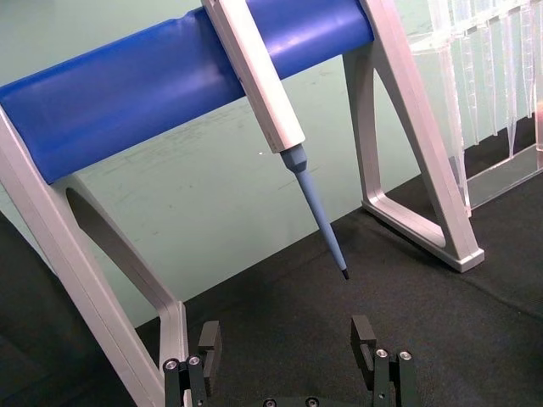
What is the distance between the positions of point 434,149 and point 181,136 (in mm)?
481

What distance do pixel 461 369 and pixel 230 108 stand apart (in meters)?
0.553

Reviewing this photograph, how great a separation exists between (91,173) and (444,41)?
58.1 cm

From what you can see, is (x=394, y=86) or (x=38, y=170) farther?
(x=394, y=86)

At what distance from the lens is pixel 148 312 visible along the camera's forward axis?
0.726m

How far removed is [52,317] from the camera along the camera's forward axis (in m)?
0.540

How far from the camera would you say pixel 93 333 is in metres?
0.228

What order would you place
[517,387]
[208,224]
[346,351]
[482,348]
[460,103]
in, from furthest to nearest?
[460,103]
[208,224]
[346,351]
[482,348]
[517,387]

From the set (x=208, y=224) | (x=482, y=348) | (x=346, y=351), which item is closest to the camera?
(x=482, y=348)

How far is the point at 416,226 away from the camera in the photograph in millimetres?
344

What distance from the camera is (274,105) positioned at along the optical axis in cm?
21.3

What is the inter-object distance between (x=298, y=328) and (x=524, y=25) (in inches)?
15.32

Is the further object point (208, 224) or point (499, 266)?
point (208, 224)

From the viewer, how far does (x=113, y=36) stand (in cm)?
54.9

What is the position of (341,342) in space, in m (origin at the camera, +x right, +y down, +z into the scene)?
(0.057, 0.120, 0.277)

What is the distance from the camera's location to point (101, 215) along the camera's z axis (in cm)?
28.6

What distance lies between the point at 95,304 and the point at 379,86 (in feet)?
2.330

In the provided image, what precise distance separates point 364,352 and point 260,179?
574 mm

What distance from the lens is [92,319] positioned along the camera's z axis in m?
0.227

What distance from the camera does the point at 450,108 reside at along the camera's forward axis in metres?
0.317

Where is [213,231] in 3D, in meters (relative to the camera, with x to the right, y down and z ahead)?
(-0.126, 0.071, 0.713)

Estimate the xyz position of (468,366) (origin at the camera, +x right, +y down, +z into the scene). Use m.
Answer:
(0.132, 0.114, 0.223)

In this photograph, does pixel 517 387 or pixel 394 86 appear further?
pixel 394 86
